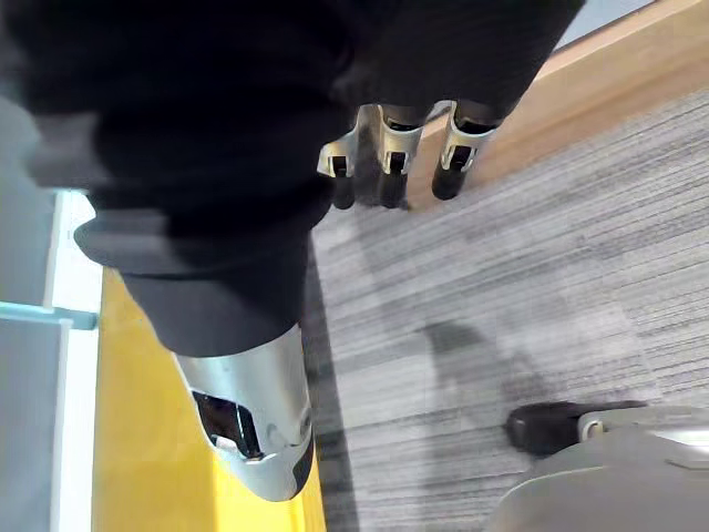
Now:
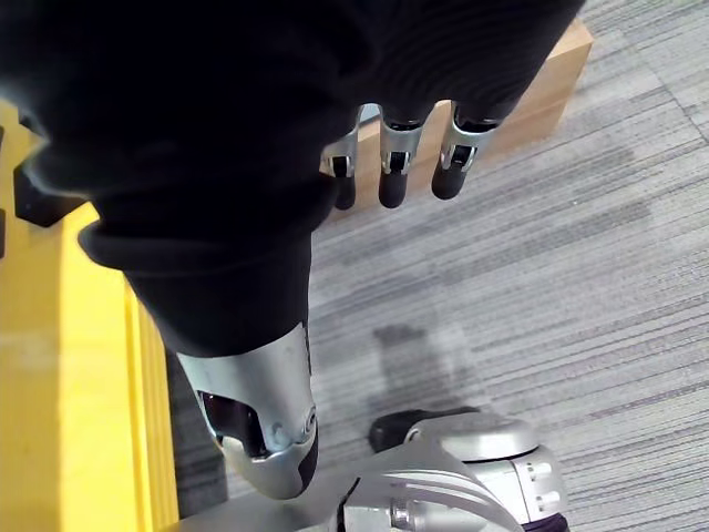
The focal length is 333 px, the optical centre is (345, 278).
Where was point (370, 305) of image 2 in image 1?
[501, 283]
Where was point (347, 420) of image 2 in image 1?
[477, 410]
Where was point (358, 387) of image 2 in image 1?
[489, 372]
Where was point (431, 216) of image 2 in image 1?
[577, 181]
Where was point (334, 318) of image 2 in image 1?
[457, 298]
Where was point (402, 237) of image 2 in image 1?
[540, 207]
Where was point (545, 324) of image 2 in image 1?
out of view
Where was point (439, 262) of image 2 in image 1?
[589, 233]
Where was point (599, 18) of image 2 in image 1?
out of view
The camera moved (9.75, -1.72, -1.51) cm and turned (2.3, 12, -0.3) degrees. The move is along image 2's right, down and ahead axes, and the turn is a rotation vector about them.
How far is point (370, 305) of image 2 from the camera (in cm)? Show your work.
In image 1: (501, 283)
Lens distortion: small
Corrected for the turn = (501, 283) rotated by (-2.3, -12, 0.3) degrees = (423, 296)
Disparity in x = 423 − 370 = 53 px
Pixels from centre = 423 − 345 = 78 px
Depth = (focal length × move right − pixels from centre × move ahead) / disparity = (333 × 9.75 − 78 × (-1.51)) / 53 = (3246.75 − (-117.78)) / 53 = 3364.53 / 53 = 63.5 cm
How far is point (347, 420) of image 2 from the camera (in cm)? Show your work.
In image 1: (477, 410)
Lens distortion: small
Corrected for the turn = (477, 410) rotated by (-2.3, -12, 0.3) degrees = (402, 418)
Disparity in x = 402 − 347 = 55 px
Pixels from centre = 402 − 345 = 57 px
Depth = (focal length × move right − pixels from centre × move ahead) / disparity = (333 × 9.75 − 57 × (-1.51)) / 55 = (3246.75 − (-86.07)) / 55 = 3332.82 / 55 = 60.6 cm
